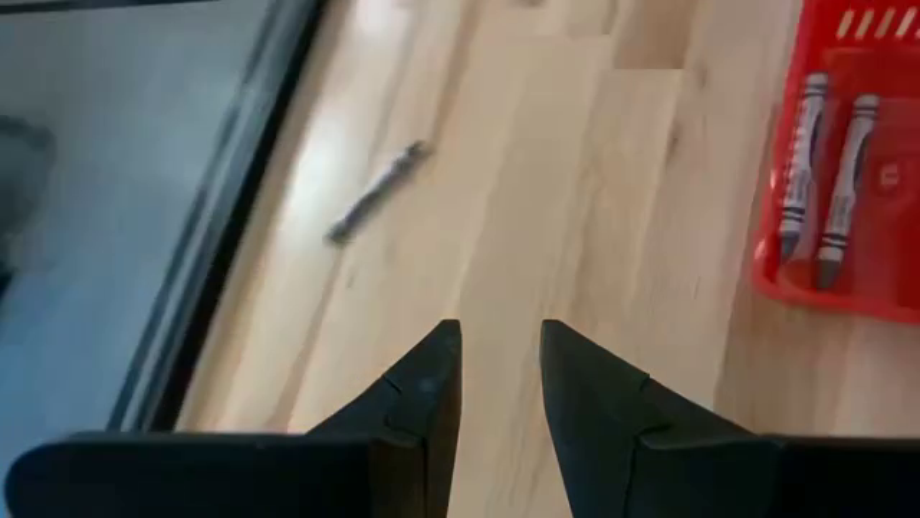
Are my fingertips within 0.5 metres of the grey crayon at [417, 151]? yes
The grey-tipped white crayon at [799, 170] relative to the end effector axis, up/down, as seen from the wrist camera (m)? 0.024 metres up
What distance along the pointing axis separates the jaws from the grey-tipped white crayon at [799, 170] (m)? 0.113 metres
teleop check: sideways distance from claw to the grey-tipped white crayon at [799, 170] (m)? 0.141 metres to the right
